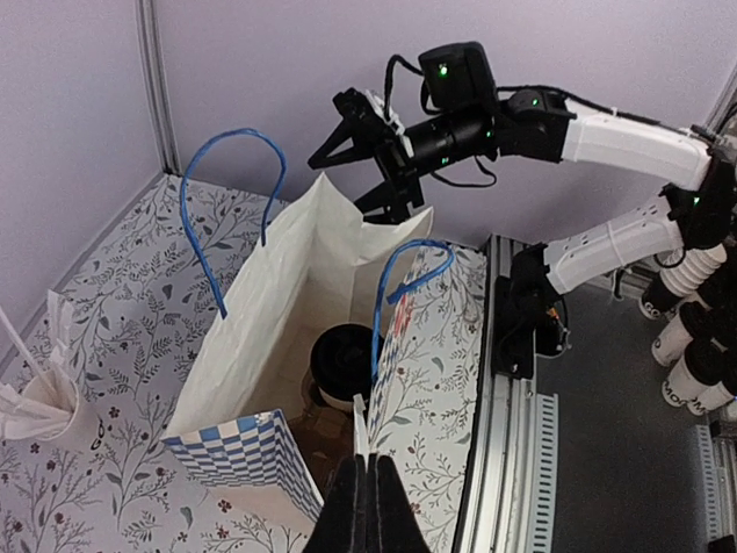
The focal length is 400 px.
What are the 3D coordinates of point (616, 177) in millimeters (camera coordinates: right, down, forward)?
(451, -178, 606)

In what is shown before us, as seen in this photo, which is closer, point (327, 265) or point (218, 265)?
point (327, 265)

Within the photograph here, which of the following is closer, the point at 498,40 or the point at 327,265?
the point at 327,265

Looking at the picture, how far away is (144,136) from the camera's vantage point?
706mm

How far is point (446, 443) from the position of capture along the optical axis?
1.604 feet

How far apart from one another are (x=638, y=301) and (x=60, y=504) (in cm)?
106.4

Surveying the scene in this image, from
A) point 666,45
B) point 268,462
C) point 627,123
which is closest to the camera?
point 268,462

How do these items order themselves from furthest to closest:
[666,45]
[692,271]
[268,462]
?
[692,271] > [666,45] > [268,462]

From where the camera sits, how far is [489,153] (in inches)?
16.80

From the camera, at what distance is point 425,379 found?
1.801 feet

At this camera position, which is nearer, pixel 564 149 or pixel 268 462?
pixel 268 462

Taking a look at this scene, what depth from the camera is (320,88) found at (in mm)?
632

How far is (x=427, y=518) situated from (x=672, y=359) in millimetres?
541

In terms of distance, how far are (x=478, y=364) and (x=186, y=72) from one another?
755 mm

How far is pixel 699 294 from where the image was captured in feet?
1.905

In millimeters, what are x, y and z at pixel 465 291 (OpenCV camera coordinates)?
(168, 25, 668)

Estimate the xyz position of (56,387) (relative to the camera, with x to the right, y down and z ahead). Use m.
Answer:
(-0.350, 0.126, 0.337)

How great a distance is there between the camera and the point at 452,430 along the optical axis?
0.502 m

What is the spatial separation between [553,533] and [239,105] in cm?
87.5

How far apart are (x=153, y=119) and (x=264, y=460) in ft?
2.467

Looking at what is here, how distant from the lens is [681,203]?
36.4 cm

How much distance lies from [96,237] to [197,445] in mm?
620

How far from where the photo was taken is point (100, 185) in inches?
24.43
